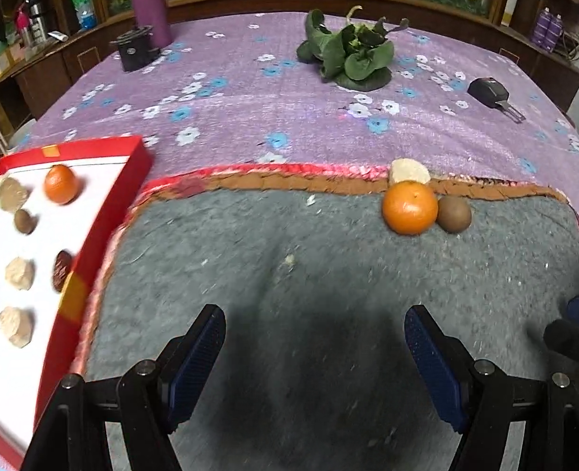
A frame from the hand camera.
Query: Can you tell me which is farther away, the grey mat near (318, 337) or the purple flowered cloth near (318, 120)?
Result: the purple flowered cloth
Query: depth from camera for the red-rimmed white tray near (128, 176)
I need it in millimeters.
Result: 188 millimeters
Query: Give me the depth of the spot at pixel (85, 204). I need it in millimeters.
Result: 198 millimeters
Query: Report the depth value at the brown kiwi-like fruit near (454, 214). I need it in millimeters.
Result: 158 millimeters
